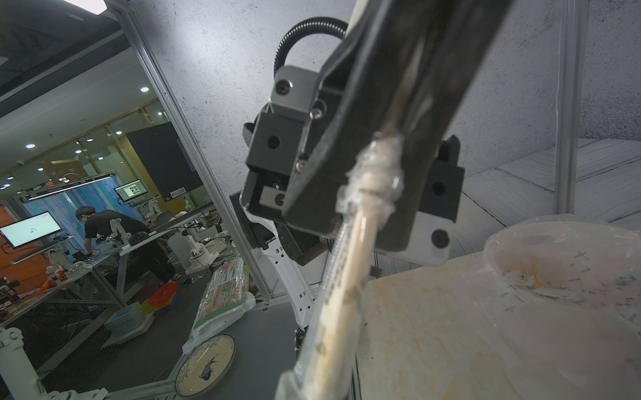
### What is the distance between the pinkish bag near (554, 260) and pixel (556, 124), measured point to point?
47.8 cm

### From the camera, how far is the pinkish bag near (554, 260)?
34.5 cm

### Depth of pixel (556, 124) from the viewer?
60.4 cm

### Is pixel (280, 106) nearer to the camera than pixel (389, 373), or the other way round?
pixel (280, 106)

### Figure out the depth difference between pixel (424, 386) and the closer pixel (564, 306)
19.0 cm

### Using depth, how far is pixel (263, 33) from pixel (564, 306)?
71.6 cm

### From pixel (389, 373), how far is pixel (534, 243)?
36.1 cm

